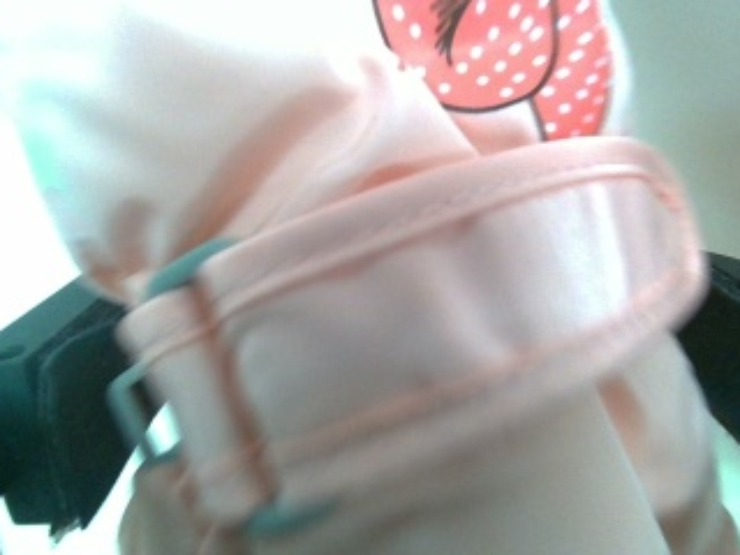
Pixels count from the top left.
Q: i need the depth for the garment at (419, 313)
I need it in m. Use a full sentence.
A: The estimated depth of the garment at (419, 313) from the camera is 0.055 m.
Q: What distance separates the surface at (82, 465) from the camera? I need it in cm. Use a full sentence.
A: Looking through the camera, the surface at (82, 465) is about 6.9 cm away.
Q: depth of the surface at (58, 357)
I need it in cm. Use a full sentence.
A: The camera sees the surface at (58, 357) at a depth of 6.5 cm.
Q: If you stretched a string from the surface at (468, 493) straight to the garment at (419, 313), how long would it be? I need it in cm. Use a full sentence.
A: distance from the surface at (468, 493) to the garment at (419, 313) is roughly 2.0 cm
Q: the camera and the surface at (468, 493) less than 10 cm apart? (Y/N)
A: Y
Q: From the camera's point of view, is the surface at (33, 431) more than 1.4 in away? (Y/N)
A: Y
